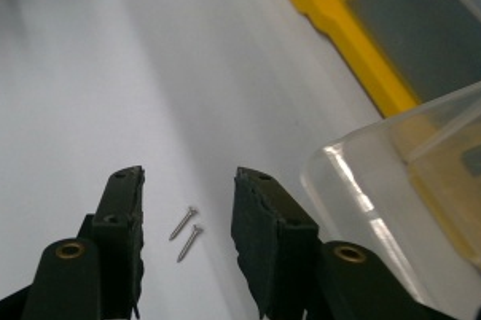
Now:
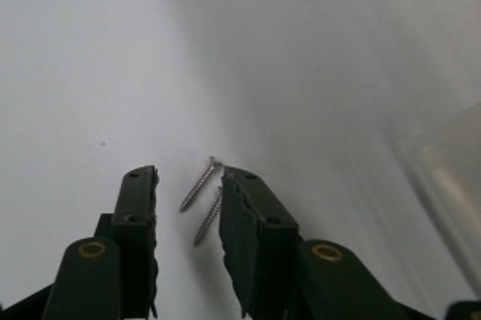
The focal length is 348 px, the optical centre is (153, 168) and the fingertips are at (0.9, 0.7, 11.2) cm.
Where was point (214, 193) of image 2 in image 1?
[191, 229]
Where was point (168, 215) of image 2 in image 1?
[160, 242]
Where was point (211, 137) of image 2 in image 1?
[189, 193]
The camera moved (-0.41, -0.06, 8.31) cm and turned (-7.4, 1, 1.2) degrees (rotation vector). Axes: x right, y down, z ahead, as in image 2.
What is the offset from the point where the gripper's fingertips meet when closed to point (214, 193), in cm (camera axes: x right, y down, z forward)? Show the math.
In image 1: (191, 229)
Lens distortion: small
Without the rotation = (191, 229) rotated by (7.4, -1, -1.2) degrees = (185, 183)
Parallax in x = 185 − 214 = -29 px
Pixels from centre = 185 − 153 = 32 px
Depth = (focal length × move right − pixels from centre × move ahead) ÷ parallax = (348 × (-0.41) − 32 × 8.31) ÷ (-29) = (-142.68 − 265.92) ÷ (-29) = -408.6 ÷ (-29) = 14.1 cm
Right of the camera = (x − centre x) × depth ÷ focal length = (214 − 153) × 14.1 ÷ 348 = 2.5 cm
Down from the camera = (y − centre y) × depth ÷ focal length = (193 − 168) × 14.1 ÷ 348 = 1.0 cm
Offset = (right, down, depth) − fingertips = (2.5, 1.0, 14.1) − (0.9, 0.7, 11.2) = (1.6, 0.3, 2.9) cm
Is that point where the fingertips would close? no
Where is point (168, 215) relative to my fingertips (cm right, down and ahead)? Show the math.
In image 1: (160, 242)
Lens distortion: small
Without the rotation = (160, 242) rotated by (7.4, -1, -1.2) degrees = (155, 196)
Parallax in y = 196 − 215 = -19 px
Pixels from centre = 196 − 168 = 28 px
Depth = (focal length × move down − pixels from centre × move ahead) ÷ parallax = (348 × (-0.06) − 28 × 8.31) ÷ (-19) = (-20.88 − 232.68) ÷ (-19) = -253.56 ÷ (-19) = 13.3 cm
Right of the camera = (x − centre x) × depth ÷ focal length = (168 − 153) × 13.3 ÷ 348 = 0.6 cm
Down from the camera = (y − centre y) × depth ÷ focal length = (215 − 168) × 13.3 ÷ 348 = 1.8 cm
Offset = (right, down, depth) − fingertips = (0.6, 1.8, 13.3) − (0.9, 0.7, 11.2) = (-0.3, 1.1, 2.1) cm
Is that point where the fingertips would close? no
